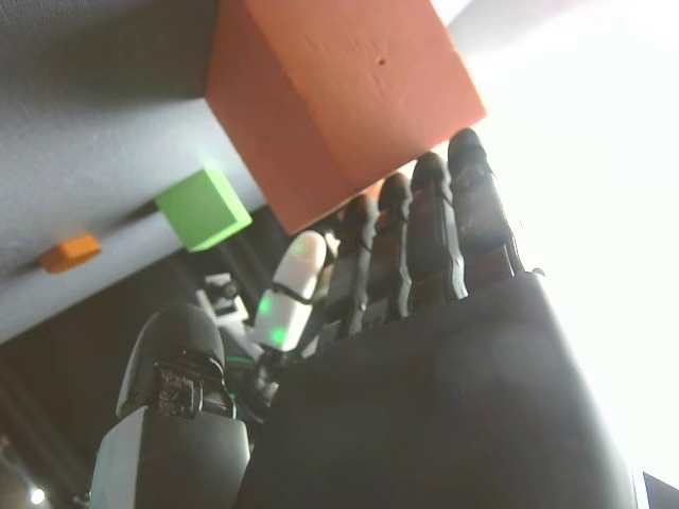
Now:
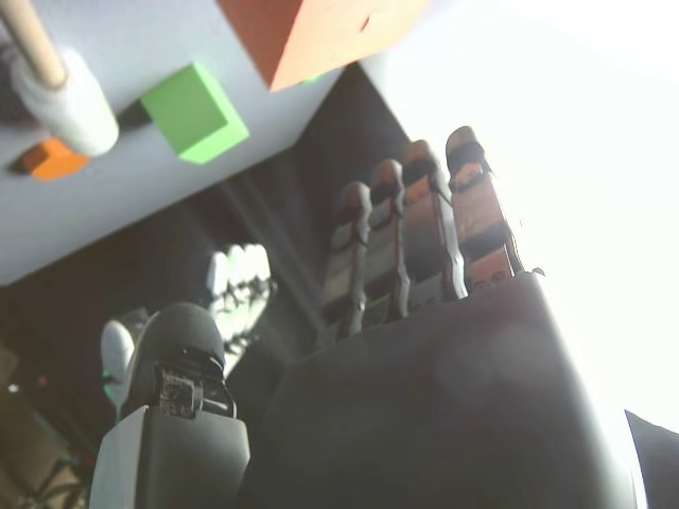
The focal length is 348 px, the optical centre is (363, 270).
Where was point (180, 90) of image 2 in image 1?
[192, 191]
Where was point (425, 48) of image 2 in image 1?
hidden
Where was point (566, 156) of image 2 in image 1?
[536, 223]
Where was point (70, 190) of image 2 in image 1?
[74, 269]
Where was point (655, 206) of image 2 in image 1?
[617, 269]
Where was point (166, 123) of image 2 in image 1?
[177, 221]
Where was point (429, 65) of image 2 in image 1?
hidden
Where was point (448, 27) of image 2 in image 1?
hidden
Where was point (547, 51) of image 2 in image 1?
[518, 134]
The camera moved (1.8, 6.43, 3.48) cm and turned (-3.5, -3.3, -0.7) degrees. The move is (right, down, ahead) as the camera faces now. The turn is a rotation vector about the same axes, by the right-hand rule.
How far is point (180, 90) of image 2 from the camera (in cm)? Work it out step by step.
Same point in image 1: (192, 191)
Lens distortion: small
With the camera's turn undone = (192, 191) rotated by (3.5, 3.3, 0.7) degrees = (215, 169)
Parallax in y = 169 − 90 = 79 px
Pixels from centre = 169 − 270 = -101 px
Depth = (focal length × move down − pixels from centre × move ahead) / parallax = (348 × 6.43 − (-101) × 3.48) / 79 = (2237.64 − (-351.48)) / 79 = 2589.12 / 79 = 32.8 cm
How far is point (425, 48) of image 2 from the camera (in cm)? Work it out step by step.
Same point in image 1: hidden, so can't triangulate
Depth by eye ≈ 57.0 cm
